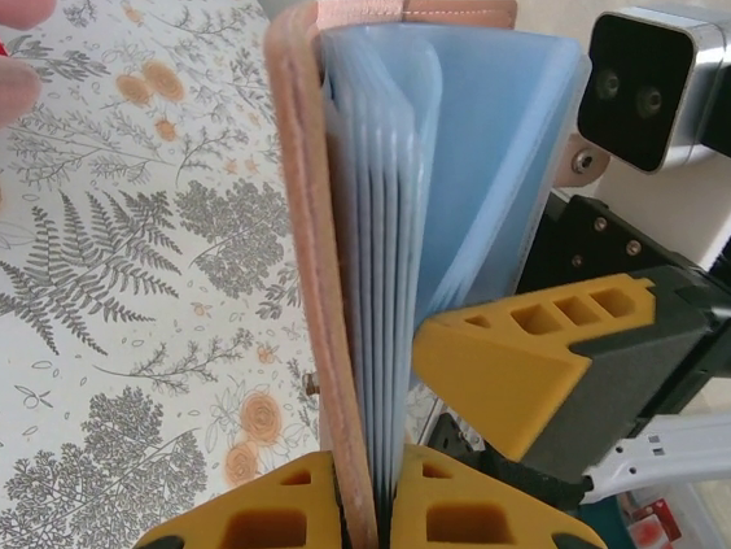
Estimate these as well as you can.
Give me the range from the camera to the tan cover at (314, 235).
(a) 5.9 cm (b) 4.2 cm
a

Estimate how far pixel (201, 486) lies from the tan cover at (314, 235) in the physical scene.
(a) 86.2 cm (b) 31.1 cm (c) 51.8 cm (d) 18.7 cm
b

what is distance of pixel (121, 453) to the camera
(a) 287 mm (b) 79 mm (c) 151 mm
a

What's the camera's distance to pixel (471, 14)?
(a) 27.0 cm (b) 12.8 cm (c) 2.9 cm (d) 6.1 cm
b

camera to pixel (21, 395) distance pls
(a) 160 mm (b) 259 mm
b

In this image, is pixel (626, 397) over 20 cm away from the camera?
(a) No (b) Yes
a

